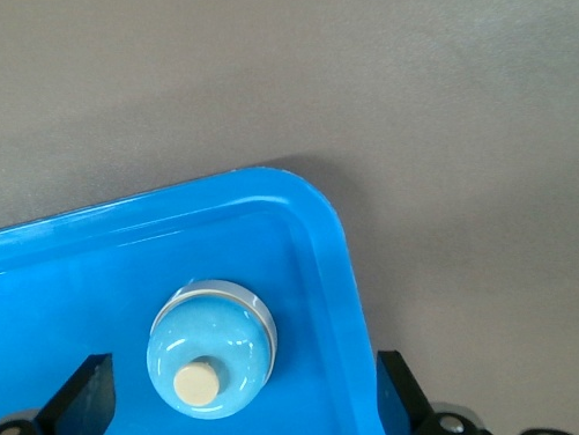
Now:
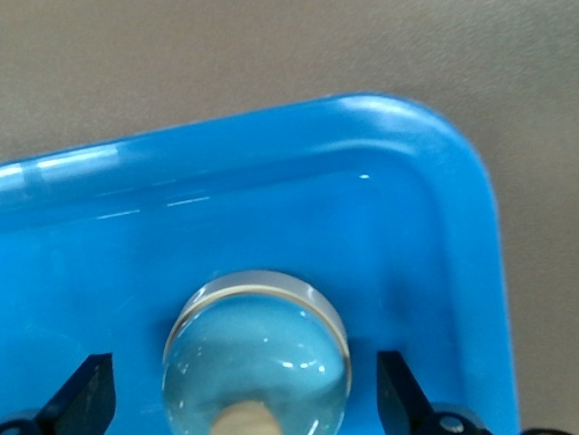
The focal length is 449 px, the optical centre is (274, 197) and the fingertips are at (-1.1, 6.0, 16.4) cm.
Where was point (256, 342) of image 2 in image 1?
[205, 326]
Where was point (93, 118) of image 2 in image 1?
[97, 183]
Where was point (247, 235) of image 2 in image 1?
[204, 255]
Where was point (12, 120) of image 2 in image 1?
[44, 187]
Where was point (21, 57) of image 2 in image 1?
[48, 146]
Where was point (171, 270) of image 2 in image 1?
[156, 281]
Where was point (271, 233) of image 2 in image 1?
[219, 253]
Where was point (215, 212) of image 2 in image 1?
[185, 241]
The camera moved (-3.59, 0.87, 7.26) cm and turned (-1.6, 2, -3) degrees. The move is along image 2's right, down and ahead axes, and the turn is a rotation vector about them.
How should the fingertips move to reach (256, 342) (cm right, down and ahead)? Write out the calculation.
Match in image 1: (205, 326)
Lens distortion: small
Corrected for the turn = (205, 326) rotated by (1.6, -2, 3) degrees = (183, 309)
Parallax in x = 183 - 256 = -73 px
Pixels from centre = 183 - 274 = -91 px
Depth = (focal length · move right - pixels from centre · move ahead) / parallax = (449 · (-3.59) - (-91) · 7.26) / (-73) = (-1611.91 - (-660.66)) / (-73) = -951.25 / (-73) = 13.0 cm
Right of the camera = (x - centre x) · depth / focal length = (256 - 274) · 13.0 / 449 = -0.5 cm
Down from the camera = (y - centre y) · depth / focal length = (342 - 197) · 13.0 / 449 = 4.2 cm
From the fingertips = (right, down, depth) - fingertips = (-0.5, 4.2, 13.0) - (-1.1, 6.0, 16.4) = (0.6, -1.8, -3.4) cm
Between the fingers? no
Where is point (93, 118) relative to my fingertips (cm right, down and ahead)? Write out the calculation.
Match in image 1: (97, 183)
Lens distortion: small
Corrected for the turn = (97, 183) rotated by (1.6, -2, 3) degrees = (80, 160)
Parallax in y = 160 - 118 = 42 px
Pixels from centre = 160 - 197 = -37 px
Depth = (focal length · move down - pixels from centre · move ahead) / parallax = (449 · 0.87 - (-37) · 7.26) / 42 = (390.63 - (-268.62)) / 42 = 659.25 / 42 = 15.7 cm
Right of the camera = (x - centre x) · depth / focal length = (93 - 274) · 15.7 / 449 = -6.3 cm
Down from the camera = (y - centre y) · depth / focal length = (118 - 197) · 15.7 / 449 = -2.8 cm
From the fingertips = (right, down, depth) - fingertips = (-6.3, -2.8, 15.7) - (-1.1, 6.0, 16.4) = (-5.2, -8.8, -0.7) cm
Between the fingers? no
